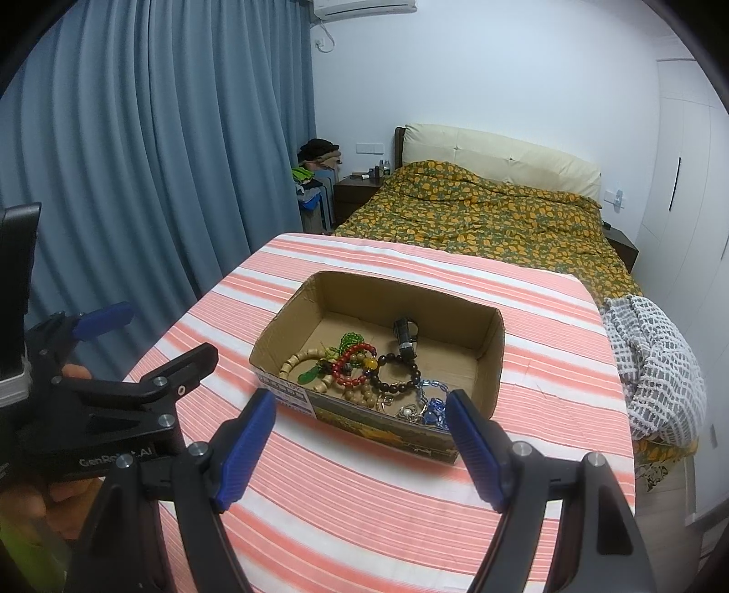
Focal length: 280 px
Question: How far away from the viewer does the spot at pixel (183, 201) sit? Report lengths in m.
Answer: 1.194 m.

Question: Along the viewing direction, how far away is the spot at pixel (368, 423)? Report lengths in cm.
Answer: 29.1 cm.

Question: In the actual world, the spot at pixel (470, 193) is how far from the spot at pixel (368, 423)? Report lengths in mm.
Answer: 1862 mm.

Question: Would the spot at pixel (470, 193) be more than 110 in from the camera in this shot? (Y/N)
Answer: N.

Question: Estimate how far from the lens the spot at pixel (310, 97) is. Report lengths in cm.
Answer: 194.6 cm.

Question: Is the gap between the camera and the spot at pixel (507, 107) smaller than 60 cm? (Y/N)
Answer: N.

